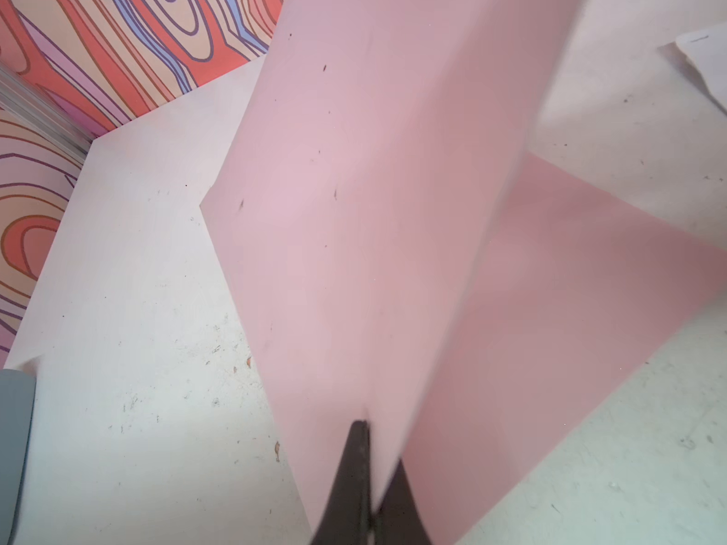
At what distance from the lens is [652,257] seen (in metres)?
0.176

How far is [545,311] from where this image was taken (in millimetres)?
181

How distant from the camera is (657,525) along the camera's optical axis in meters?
0.136

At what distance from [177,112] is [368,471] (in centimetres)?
52.8

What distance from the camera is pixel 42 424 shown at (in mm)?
276

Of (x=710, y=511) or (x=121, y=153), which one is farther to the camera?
(x=121, y=153)

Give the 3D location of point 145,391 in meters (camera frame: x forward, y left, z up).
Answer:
(0.254, 0.179, -0.092)

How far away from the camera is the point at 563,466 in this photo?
15.3cm

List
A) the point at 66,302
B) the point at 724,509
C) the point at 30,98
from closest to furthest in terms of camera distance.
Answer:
the point at 724,509
the point at 66,302
the point at 30,98

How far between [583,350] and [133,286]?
0.384 m

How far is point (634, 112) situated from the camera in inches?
8.51

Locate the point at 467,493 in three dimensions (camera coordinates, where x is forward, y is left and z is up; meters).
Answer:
(0.161, -0.054, -0.107)

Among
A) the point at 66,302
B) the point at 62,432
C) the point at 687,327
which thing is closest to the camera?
the point at 687,327

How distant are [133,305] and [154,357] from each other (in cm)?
7.1

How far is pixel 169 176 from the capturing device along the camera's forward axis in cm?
37.8

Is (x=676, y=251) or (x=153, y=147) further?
(x=153, y=147)

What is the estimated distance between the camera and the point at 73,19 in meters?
0.402

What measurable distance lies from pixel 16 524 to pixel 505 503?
358mm

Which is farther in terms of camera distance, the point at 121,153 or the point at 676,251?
the point at 121,153

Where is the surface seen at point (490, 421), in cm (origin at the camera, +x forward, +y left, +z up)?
(16.9, -6.9, -7.6)

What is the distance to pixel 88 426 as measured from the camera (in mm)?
259

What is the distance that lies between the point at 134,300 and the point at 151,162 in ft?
0.654

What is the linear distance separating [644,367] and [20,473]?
452 mm
